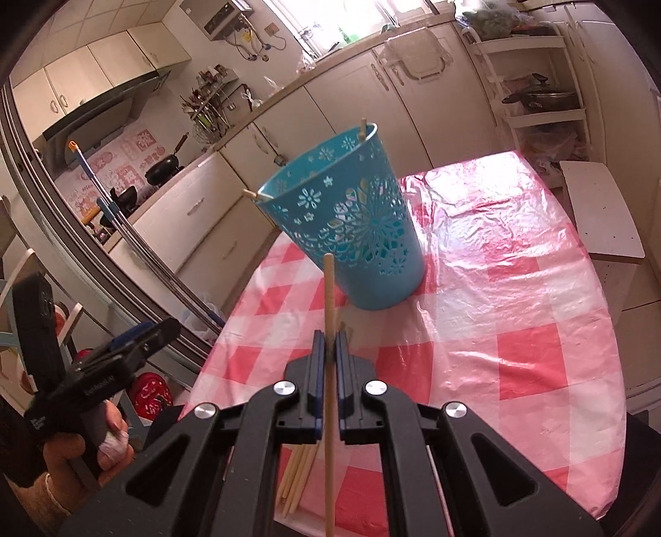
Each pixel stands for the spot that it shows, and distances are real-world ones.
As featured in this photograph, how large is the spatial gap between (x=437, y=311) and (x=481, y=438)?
18.2 cm

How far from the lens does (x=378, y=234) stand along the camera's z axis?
0.665 feet

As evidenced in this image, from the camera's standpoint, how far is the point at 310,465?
6.77 inches

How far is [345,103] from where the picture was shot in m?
0.971

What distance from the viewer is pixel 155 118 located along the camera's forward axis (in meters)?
1.424

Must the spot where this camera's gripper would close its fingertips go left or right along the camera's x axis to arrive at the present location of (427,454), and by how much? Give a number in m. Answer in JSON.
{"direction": "right", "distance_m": 0.023}

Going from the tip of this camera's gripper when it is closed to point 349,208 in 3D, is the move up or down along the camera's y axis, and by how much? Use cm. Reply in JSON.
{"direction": "up", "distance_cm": 8.6}

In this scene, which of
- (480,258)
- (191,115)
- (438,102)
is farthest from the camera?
(191,115)

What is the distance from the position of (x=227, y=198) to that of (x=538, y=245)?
1.543 meters

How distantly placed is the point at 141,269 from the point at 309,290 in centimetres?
108.5

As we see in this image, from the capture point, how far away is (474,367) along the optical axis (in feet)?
0.541

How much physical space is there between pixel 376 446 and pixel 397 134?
1.189 meters

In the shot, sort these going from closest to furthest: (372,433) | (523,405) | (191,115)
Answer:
(372,433), (523,405), (191,115)

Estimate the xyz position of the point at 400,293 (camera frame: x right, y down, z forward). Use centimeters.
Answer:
(7.1, 1.7, 24.9)

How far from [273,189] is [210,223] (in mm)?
1230

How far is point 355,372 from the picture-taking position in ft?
0.295

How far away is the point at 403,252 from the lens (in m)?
0.225

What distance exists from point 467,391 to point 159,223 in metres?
1.337

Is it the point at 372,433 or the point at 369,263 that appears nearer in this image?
the point at 372,433

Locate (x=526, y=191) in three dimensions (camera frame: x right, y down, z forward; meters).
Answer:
(0.255, -0.110, 0.243)

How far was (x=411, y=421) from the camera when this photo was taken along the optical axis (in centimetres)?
6.1

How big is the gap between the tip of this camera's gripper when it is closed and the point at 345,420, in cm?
6.1

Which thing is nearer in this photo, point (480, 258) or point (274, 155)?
point (480, 258)

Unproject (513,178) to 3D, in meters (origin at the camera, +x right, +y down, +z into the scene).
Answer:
(0.261, -0.140, 0.273)

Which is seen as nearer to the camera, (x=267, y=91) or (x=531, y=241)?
(x=531, y=241)

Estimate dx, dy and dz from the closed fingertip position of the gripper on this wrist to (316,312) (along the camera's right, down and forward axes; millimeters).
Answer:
(-19, 8, 189)

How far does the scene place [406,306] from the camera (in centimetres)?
24.9
